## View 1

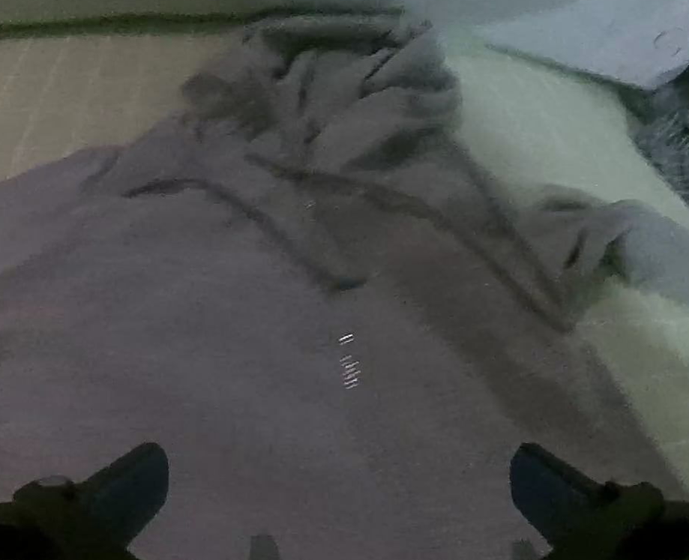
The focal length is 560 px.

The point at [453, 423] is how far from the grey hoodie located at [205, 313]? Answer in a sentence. The distance is about 13.9 cm.
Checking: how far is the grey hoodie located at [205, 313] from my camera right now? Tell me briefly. Roughly 27.9 cm from the viewpoint.
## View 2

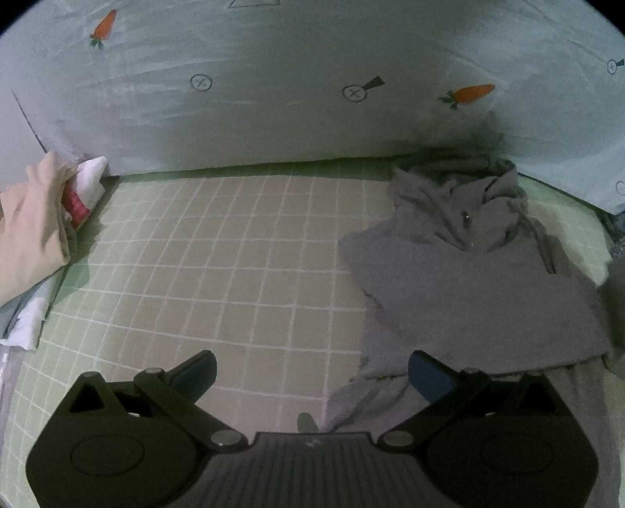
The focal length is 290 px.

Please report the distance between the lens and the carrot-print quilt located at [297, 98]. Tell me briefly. 30.3 cm or so.
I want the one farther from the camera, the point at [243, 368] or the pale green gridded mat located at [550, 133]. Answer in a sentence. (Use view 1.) The pale green gridded mat located at [550, 133] is more distant.
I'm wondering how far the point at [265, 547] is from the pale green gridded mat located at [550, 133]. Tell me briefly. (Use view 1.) Looks like 44.7 cm.
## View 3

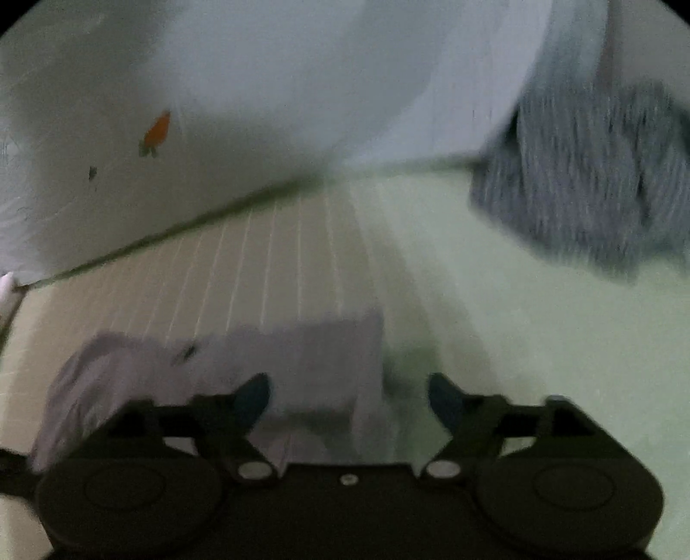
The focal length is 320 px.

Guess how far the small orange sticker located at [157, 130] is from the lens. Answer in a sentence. It's roughly 30.3 cm from the lens.
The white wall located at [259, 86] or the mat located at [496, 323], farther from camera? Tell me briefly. Looks like the white wall.
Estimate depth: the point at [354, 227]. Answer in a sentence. Its depth is about 39.0 cm.
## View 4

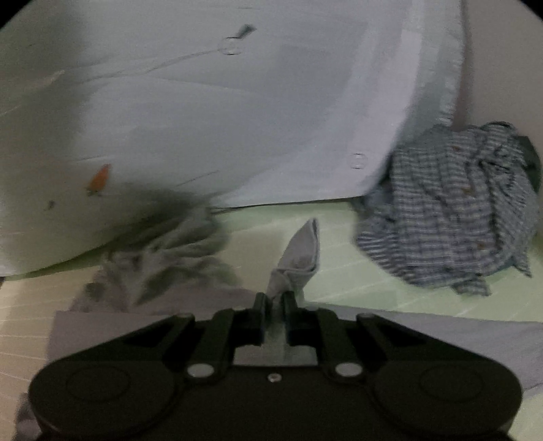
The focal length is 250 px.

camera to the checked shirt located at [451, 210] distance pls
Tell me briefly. Around 29.0 cm.
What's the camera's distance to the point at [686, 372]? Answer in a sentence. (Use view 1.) It's roughly 34.8 cm from the lens.
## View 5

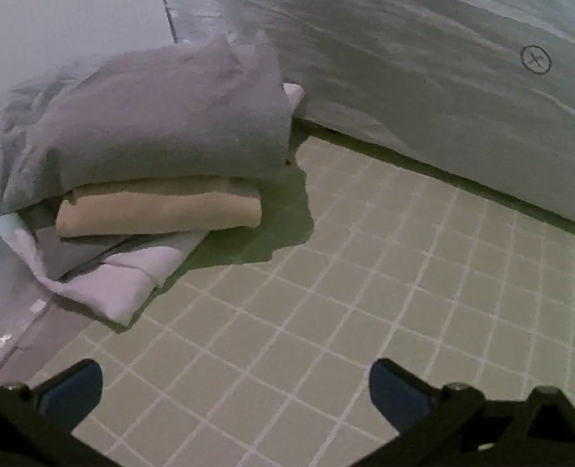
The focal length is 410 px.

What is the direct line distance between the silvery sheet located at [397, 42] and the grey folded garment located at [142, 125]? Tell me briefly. Roughly 25.9 cm.
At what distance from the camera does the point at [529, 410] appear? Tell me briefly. About 7.0 cm from the camera.
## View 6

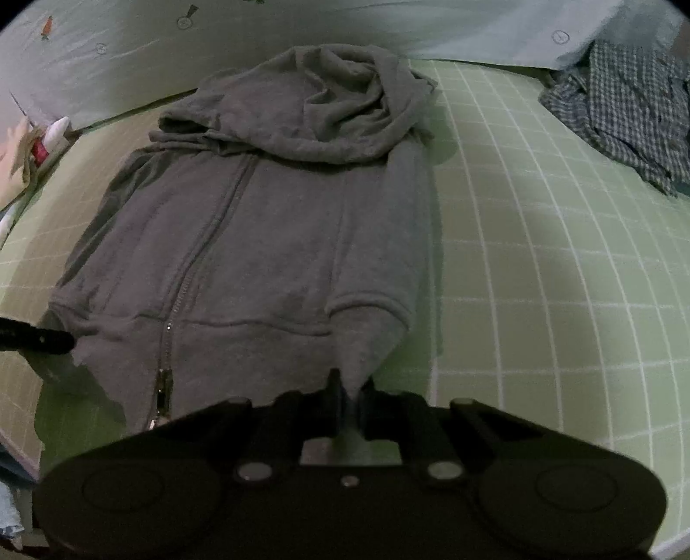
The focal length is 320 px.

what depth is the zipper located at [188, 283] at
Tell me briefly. Depth: 21.3 cm.
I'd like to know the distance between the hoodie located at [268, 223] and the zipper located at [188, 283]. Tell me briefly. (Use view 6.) Roughly 7.5 cm.
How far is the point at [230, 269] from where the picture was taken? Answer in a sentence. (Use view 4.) It's roughly 36.1 cm from the lens.
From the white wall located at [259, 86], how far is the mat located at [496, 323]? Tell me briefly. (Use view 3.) approx 36.6 cm
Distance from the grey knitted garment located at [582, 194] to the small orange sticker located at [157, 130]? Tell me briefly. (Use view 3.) Around 51.2 cm, point to point.
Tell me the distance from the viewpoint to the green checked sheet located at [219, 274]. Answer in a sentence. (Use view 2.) The depth is 32.5 cm.
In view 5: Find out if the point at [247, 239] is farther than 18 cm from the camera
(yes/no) Yes
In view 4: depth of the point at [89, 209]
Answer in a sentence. The point at [89, 209] sits about 33.9 cm away.
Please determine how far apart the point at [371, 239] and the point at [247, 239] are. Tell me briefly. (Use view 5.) Roughly 12.3 cm.
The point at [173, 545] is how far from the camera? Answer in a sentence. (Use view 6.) Its depth is about 3.0 cm.
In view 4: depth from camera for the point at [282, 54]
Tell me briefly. About 29.0 cm.
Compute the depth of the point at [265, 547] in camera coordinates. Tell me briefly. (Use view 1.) About 21.3 cm.
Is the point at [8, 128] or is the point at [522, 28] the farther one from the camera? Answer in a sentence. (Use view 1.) The point at [522, 28] is farther.
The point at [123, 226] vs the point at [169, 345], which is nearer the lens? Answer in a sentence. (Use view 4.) The closer one is the point at [169, 345].
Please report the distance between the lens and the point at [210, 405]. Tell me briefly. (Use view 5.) 26.6 cm.
